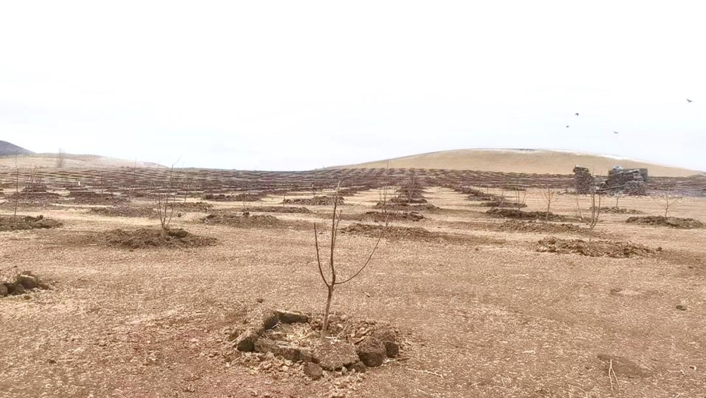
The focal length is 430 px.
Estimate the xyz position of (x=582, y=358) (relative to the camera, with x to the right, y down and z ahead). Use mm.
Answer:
(2762, 1919, 5125)

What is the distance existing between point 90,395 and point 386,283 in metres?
5.37

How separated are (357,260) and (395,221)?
7434 mm

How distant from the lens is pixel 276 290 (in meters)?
7.66

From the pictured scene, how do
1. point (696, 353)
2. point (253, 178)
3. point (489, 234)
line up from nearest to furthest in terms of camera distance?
point (696, 353) < point (489, 234) < point (253, 178)

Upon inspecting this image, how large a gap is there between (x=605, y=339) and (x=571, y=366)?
46.2 inches

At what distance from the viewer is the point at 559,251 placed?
1132 centimetres

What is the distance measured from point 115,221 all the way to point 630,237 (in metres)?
17.9

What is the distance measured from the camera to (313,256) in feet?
35.3

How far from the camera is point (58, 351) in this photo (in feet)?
16.1

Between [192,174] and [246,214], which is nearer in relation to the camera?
[246,214]

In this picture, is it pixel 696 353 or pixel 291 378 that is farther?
pixel 696 353

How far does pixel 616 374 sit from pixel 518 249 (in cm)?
729

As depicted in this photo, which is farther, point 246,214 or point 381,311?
point 246,214

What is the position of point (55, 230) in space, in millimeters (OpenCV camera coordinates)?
(-9071, 966, 12953)

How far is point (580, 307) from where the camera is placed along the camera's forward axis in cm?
703

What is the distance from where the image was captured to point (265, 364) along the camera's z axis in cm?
464

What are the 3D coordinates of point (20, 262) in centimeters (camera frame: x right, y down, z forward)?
(-717, 136, 917)

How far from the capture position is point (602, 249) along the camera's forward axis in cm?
1128

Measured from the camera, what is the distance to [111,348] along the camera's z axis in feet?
16.5

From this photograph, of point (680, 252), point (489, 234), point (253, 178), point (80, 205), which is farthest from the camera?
point (253, 178)

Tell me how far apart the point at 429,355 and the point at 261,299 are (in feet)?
10.3

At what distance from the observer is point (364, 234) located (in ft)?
46.2
